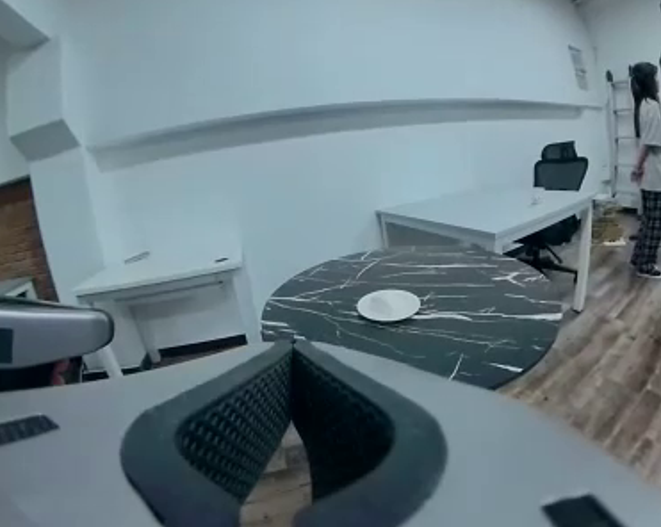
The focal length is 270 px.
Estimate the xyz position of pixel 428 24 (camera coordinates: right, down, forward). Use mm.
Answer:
(837, -1800, 1536)

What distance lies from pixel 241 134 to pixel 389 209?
3.617 ft

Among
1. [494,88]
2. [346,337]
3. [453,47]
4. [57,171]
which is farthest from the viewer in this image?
[494,88]

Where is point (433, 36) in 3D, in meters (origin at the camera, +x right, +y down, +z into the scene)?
(0.871, -1.699, 1.575)

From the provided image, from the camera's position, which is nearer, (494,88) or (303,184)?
(303,184)

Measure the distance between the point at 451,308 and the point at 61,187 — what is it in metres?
1.884

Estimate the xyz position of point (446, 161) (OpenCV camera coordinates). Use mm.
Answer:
(947, -782, 1985)

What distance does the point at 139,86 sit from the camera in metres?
1.083

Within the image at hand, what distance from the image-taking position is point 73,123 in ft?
3.110

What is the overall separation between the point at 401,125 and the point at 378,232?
31.80 inches

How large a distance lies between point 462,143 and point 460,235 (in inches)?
51.22

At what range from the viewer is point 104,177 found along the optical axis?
122.5cm

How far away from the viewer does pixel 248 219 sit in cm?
160.7

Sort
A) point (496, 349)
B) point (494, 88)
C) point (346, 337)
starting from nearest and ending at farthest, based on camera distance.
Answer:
point (496, 349)
point (346, 337)
point (494, 88)

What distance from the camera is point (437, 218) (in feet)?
4.513

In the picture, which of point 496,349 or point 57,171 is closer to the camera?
point 496,349

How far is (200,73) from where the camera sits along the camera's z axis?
117.8cm

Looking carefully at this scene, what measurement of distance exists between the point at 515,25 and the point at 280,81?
2613mm

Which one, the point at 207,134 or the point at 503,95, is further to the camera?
the point at 503,95

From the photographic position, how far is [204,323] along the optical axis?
68.34 inches

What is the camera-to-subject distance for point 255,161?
1.517 metres

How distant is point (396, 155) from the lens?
182.6 centimetres

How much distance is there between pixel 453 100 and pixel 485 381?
83.11 inches
